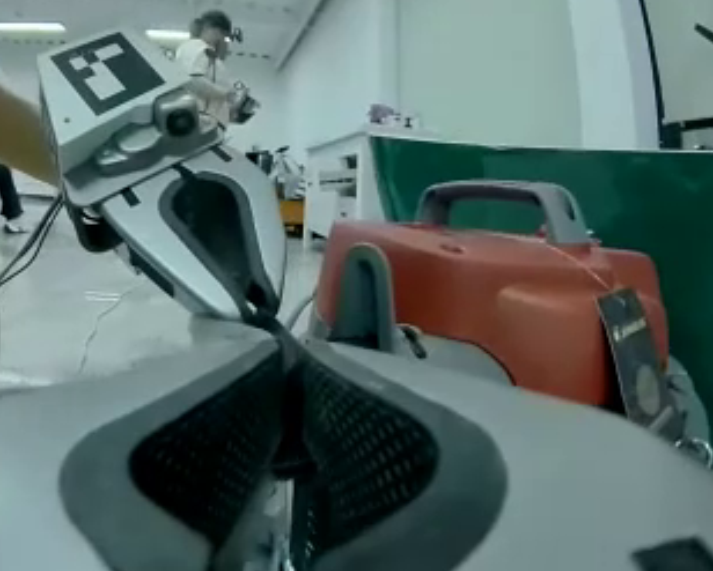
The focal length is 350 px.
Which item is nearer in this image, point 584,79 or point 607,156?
point 607,156

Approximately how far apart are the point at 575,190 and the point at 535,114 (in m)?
1.146

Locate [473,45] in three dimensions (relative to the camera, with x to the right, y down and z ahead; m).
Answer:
(0.719, -1.291, 1.636)

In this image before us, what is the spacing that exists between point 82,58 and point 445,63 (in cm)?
223.9

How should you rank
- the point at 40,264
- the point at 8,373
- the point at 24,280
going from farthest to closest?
1. the point at 40,264
2. the point at 24,280
3. the point at 8,373

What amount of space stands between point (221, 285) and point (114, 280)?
5.043 feet

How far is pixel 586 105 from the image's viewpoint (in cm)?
103.6

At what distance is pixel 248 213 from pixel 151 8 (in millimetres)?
5015

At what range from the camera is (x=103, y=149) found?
0.153 meters

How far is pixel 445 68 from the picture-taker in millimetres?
1870

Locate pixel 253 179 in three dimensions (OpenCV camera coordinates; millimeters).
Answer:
(-61, -62, 196)

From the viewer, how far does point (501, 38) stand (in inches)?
57.41

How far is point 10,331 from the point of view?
749mm

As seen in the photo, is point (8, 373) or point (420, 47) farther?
point (420, 47)

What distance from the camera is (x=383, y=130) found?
163.6cm

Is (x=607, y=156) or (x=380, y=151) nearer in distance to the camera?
(x=607, y=156)

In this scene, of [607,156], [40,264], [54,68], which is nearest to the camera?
[54,68]

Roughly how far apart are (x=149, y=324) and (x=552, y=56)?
6.274ft

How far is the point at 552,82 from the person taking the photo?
1290 mm

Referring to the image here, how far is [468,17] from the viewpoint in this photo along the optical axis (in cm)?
160.1

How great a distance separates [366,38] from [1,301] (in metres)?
2.937

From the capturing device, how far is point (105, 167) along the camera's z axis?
0.505 feet

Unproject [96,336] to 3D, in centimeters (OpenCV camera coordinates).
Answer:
(-72.5, 19.2, 87.2)
